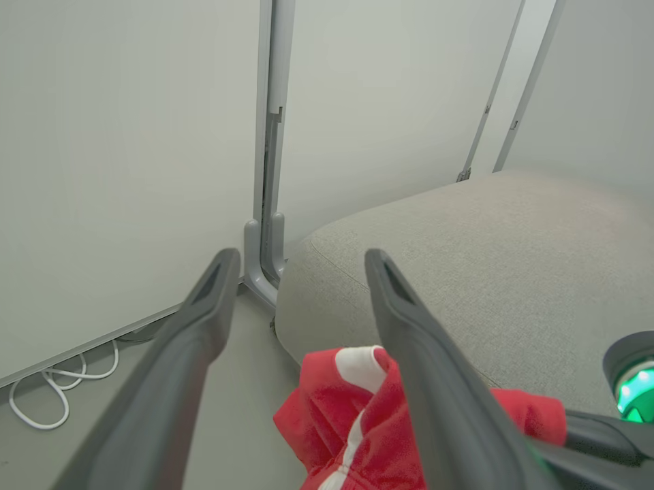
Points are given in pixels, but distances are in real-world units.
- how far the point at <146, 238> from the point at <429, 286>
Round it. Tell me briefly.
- About 52 cm, straight-line.
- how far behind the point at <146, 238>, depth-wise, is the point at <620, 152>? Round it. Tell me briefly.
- Roughly 52 cm farther from the camera.
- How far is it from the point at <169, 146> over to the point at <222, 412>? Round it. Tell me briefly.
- Best guess: 51 cm.
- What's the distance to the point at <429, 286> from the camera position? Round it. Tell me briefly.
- Roughly 46 cm from the viewpoint.
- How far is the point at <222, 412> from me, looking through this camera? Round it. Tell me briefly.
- Roughly 64 cm from the viewpoint.
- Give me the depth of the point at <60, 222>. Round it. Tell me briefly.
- 51 cm from the camera.
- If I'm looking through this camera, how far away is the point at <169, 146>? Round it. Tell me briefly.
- 58 cm, roughly.
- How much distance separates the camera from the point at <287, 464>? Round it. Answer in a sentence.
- I'd say 57 cm.
